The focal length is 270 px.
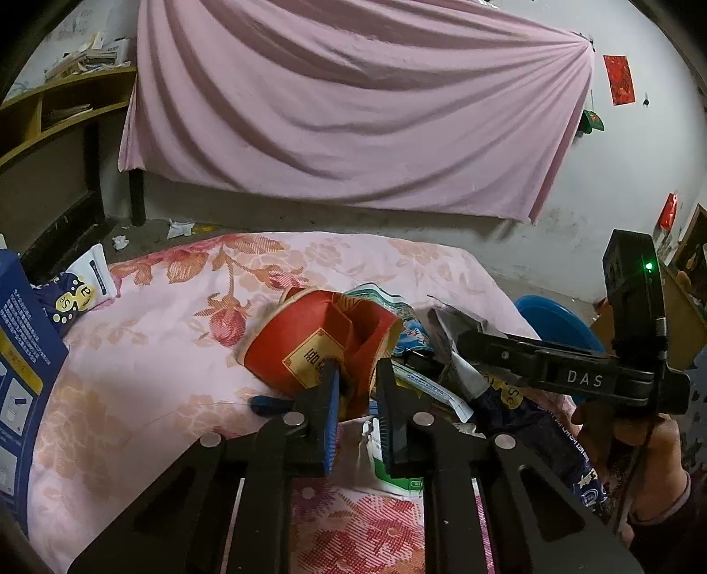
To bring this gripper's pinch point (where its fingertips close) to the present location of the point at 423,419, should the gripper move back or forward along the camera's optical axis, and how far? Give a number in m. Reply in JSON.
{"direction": "back", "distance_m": 0.055}

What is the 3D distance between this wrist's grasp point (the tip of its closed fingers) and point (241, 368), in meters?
0.062

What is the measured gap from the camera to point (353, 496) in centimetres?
9.6

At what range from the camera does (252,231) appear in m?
1.071

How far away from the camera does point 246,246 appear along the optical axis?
21.2 centimetres

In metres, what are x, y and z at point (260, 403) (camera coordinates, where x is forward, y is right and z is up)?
(0.119, -0.045, -0.051)

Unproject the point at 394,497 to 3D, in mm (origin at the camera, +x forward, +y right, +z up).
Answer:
(98, 18, -91)

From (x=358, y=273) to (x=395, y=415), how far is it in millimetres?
168

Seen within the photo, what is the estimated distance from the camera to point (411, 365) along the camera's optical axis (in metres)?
0.157

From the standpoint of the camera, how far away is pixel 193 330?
14.1 centimetres

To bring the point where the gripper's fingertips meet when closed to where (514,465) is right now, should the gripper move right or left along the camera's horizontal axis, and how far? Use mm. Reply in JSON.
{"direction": "right", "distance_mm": 42}

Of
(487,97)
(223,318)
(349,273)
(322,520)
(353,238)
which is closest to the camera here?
(322,520)

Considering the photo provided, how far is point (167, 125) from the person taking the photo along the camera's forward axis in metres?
0.596

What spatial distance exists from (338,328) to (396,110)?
3.007 feet

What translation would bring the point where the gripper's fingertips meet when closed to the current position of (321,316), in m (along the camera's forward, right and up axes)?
(0.010, -0.017, 0.025)

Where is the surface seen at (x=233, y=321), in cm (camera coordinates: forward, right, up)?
(16.0, -7.7, -1.5)

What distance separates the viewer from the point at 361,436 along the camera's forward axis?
0.359ft

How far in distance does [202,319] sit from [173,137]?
2.908 feet

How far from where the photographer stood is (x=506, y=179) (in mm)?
939

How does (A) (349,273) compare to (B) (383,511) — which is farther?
(A) (349,273)

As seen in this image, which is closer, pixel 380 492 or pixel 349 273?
pixel 380 492

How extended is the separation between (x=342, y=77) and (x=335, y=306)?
34.80 inches

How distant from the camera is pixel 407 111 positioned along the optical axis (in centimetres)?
76.6

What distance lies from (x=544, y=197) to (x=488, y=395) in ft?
4.134

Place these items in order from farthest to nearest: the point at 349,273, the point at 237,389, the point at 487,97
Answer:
the point at 487,97 → the point at 349,273 → the point at 237,389

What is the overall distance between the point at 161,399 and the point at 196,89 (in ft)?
3.072

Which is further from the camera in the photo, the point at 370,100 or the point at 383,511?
the point at 370,100
